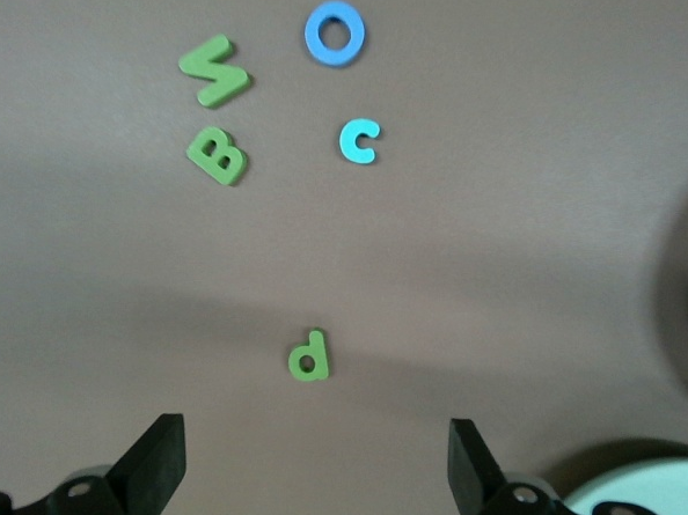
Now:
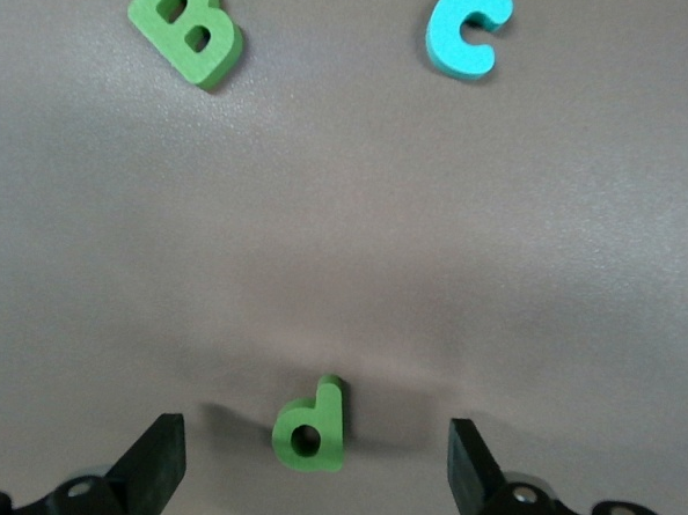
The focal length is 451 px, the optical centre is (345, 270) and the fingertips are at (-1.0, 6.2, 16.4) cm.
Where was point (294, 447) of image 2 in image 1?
[301, 367]
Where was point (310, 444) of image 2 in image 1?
[310, 365]
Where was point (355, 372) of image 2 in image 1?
[328, 323]
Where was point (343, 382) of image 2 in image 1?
[323, 330]
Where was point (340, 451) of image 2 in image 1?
[326, 366]
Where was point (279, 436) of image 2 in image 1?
[292, 363]
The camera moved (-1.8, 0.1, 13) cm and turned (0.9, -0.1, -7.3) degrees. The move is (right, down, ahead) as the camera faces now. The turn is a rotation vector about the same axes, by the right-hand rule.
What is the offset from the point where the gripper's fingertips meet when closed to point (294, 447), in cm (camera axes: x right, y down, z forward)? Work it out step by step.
In image 1: (301, 367)
Lens distortion: small
Corrected for the turn = (301, 367) rotated by (-0.9, 0.1, 7.3) degrees = (289, 368)
Parallax in y = 368 − 447 = -79 px
Pixels from centre = 368 − 270 = 98 px
Depth = (focal length × move down − pixels from centre × move ahead) / parallax = (451 × 0.1 − 98 × 13) / (-79) = (45.1 − 1274) / (-79) = -1228.9 / (-79) = 15.6 cm
Right of the camera = (x − centre x) × depth / focal length = (294 − 345) × 15.6 / 451 = -1.8 cm
Down from the camera = (y − centre y) × depth / focal length = (447 − 270) × 15.6 / 451 = 6.1 cm
Offset = (right, down, depth) − fingertips = (-1.8, 6.1, 15.6) − (-1.0, 6.2, 16.4) = (-0.8, -0.1, -0.8) cm
Would closing now pinch that exact spot? yes
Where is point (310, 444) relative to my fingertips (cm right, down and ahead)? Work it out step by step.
In image 1: (310, 365)
Lens distortion: small
Corrected for the turn = (310, 365) rotated by (-0.9, 0.1, 7.3) degrees = (298, 367)
Parallax in y = 367 − 444 = -77 px
Pixels from centre = 367 − 270 = 97 px
Depth = (focal length × move down − pixels from centre × move ahead) / parallax = (451 × 0.1 − 97 × 13) / (-77) = (45.1 − 1261) / (-77) = -1215.9 / (-77) = 15.8 cm
Right of the camera = (x − centre x) × depth / focal length = (310 − 345) × 15.8 / 451 = -1.2 cm
Down from the camera = (y − centre y) × depth / focal length = (444 − 270) × 15.8 / 451 = 6.1 cm
Offset = (right, down, depth) − fingertips = (-1.2, 6.1, 15.8) − (-1.0, 6.2, 16.4) = (-0.2, -0.1, -0.6) cm
Would closing now pinch that exact spot? yes
